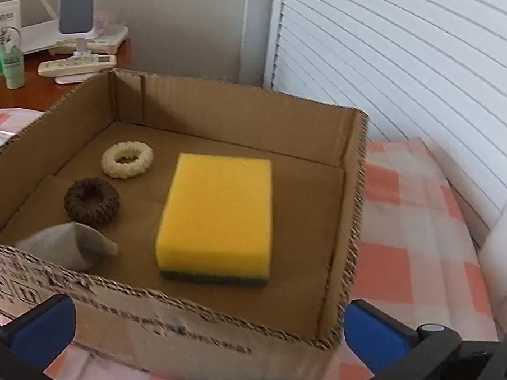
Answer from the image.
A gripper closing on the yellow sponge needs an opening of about seventy millimetres.
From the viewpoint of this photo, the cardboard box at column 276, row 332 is one hundred sixty-nine millimetres away.
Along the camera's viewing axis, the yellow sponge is two hundred fifty-five millimetres out.
